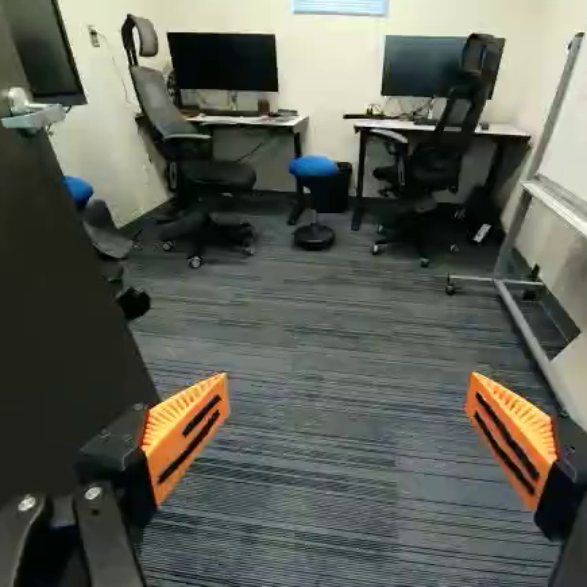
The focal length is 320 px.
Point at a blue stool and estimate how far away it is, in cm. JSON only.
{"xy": [316, 172], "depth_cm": 206.6}
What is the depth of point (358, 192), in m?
2.88
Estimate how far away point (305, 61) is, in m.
2.56
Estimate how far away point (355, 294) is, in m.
1.94
